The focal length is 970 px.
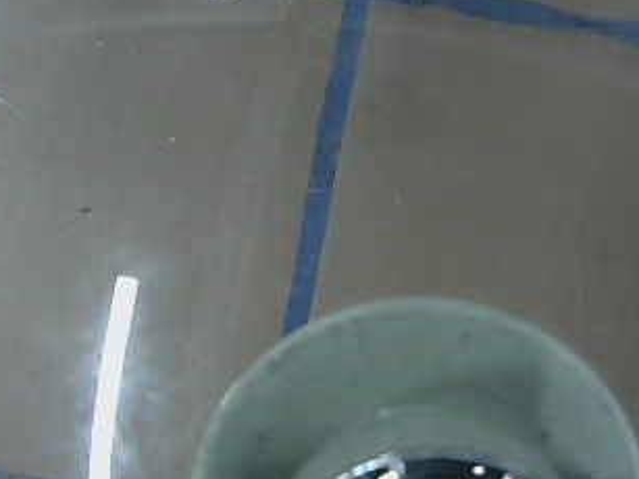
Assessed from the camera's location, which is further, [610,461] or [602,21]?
[602,21]

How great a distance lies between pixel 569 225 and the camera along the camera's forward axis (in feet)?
1.290

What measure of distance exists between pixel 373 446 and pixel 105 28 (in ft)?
0.830

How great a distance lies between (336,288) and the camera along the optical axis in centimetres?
40.1

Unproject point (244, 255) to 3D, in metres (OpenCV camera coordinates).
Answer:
(-0.030, 0.006, 0.393)

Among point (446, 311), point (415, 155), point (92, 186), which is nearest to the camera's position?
point (446, 311)

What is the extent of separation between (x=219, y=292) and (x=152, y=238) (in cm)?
3.6

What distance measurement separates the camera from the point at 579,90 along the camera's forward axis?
1.244 ft

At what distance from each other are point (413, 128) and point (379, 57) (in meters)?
0.031

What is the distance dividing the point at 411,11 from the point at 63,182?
0.147 meters

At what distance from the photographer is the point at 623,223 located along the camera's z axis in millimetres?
393

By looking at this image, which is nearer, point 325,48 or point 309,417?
point 309,417

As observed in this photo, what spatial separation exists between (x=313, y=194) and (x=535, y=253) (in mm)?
95

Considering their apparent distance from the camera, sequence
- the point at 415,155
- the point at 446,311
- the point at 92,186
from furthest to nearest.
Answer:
the point at 415,155
the point at 92,186
the point at 446,311

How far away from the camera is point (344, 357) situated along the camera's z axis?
5.51 inches

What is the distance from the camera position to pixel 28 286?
1.190 ft

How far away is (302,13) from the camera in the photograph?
37.2 cm

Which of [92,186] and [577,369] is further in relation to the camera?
[92,186]

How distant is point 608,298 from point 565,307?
18mm

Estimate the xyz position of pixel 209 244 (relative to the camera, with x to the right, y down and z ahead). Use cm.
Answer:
(-4.3, 0.2, 37.8)

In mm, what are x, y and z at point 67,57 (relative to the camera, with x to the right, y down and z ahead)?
(-90, -65, 345)

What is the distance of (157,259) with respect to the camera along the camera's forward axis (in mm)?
371

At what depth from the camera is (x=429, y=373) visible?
0.140 m
